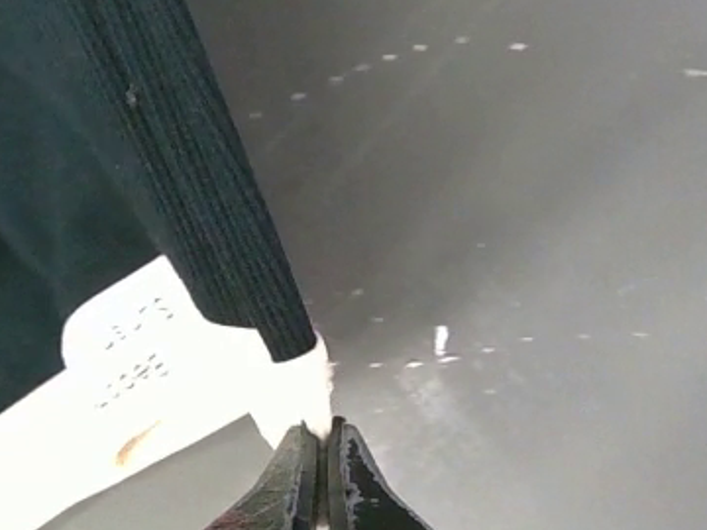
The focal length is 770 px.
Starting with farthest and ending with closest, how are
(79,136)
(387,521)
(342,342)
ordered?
(342,342) > (79,136) > (387,521)

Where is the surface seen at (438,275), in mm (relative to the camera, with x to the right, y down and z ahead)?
(25, 4, 232)

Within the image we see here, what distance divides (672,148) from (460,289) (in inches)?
2.89

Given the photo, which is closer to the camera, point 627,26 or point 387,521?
point 387,521

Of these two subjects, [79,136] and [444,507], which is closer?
[79,136]

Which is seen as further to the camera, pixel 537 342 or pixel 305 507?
pixel 537 342

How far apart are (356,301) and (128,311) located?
6.6 centimetres

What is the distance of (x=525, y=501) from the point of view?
243 millimetres

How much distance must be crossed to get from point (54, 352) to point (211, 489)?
0.213 feet

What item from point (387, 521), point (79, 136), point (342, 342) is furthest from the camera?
point (342, 342)

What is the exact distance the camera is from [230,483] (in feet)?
0.79

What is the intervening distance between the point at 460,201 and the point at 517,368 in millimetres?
54

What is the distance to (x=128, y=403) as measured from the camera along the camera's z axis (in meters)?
0.23

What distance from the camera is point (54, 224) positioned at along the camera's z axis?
0.719ft

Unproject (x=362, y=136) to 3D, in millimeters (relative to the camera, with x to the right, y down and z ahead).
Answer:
(2, -37, 225)

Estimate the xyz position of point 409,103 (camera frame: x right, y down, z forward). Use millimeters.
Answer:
(16, -46, 224)

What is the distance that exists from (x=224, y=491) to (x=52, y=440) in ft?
0.18

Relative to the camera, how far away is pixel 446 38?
0.727 feet

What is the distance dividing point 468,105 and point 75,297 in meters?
0.13

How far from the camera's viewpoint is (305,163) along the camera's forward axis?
226 millimetres

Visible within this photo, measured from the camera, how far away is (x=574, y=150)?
227mm

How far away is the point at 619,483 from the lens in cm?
24.3

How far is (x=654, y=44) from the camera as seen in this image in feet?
0.73
